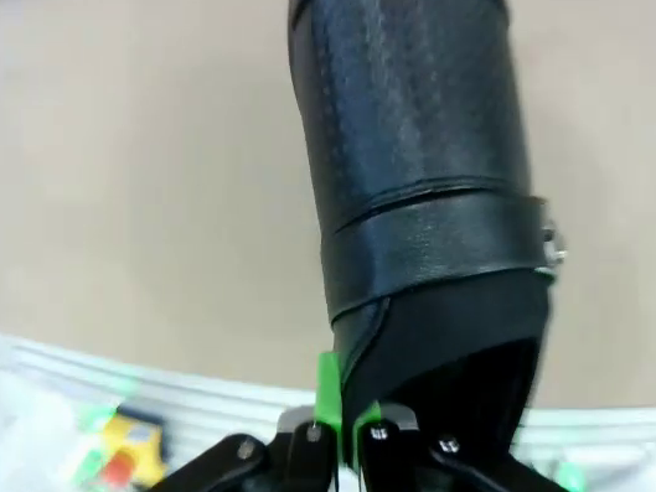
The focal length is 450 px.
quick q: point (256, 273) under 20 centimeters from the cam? no
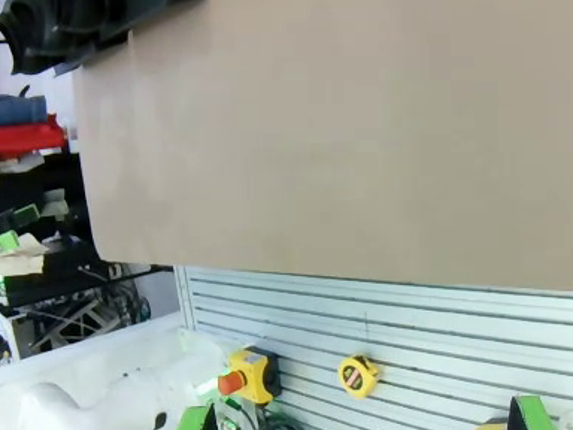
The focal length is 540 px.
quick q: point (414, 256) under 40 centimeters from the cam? no
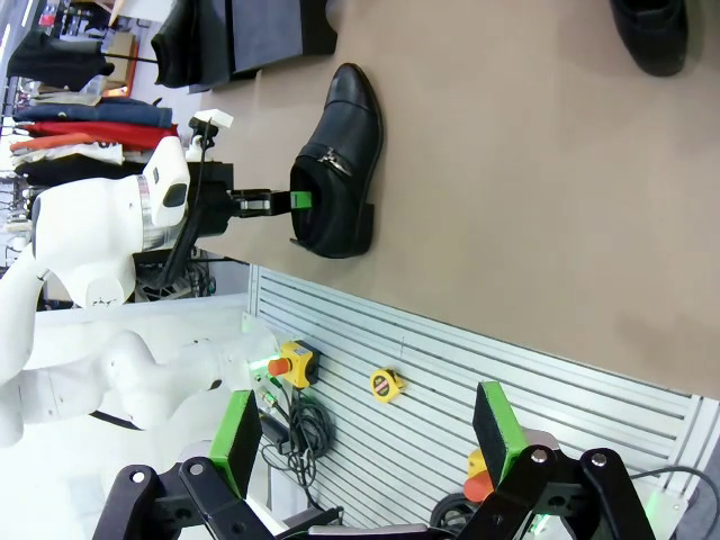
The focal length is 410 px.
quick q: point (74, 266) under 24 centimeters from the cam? no
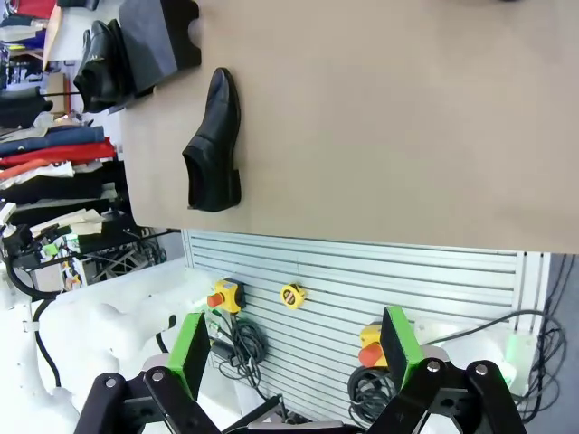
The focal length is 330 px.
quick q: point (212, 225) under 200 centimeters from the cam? yes
